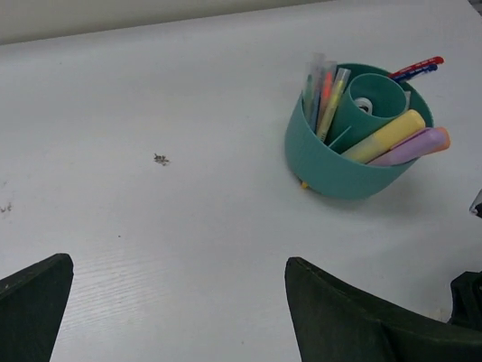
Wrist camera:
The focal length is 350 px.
From the hand's current position, the cup is to the right.
Measured sideways from the fingers, the position of the yellow highlighter is 202 millimeters right.
The along-axis distance from the fingertips to the yellow highlighter works out to 210 millimeters.
The approach depth from the fingertips to the cup is about 200 millimeters.
